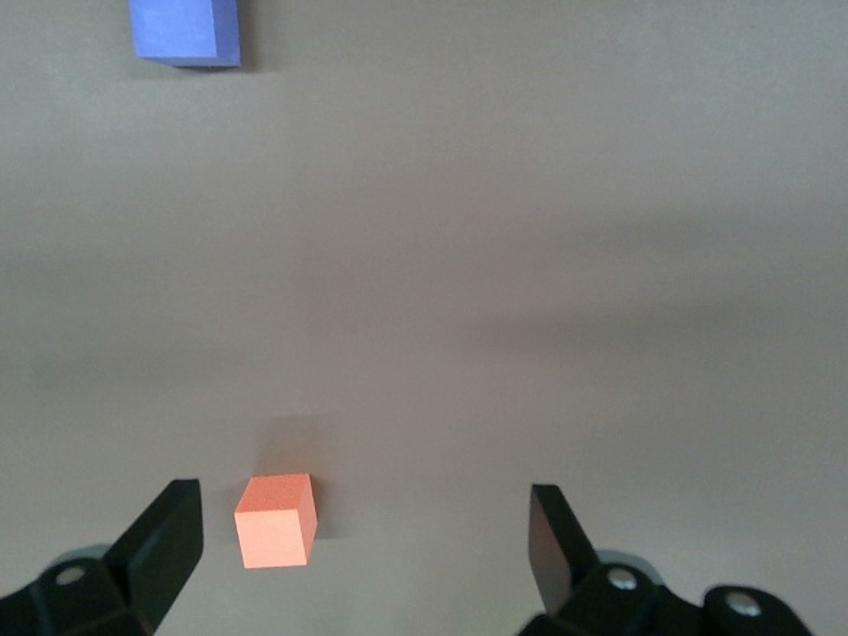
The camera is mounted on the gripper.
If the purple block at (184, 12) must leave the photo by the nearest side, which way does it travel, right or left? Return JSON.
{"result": "left"}

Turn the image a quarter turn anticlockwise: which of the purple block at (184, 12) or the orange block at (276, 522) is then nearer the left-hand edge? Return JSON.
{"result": "the purple block"}

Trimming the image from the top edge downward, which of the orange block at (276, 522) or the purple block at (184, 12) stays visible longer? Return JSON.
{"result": "the orange block"}

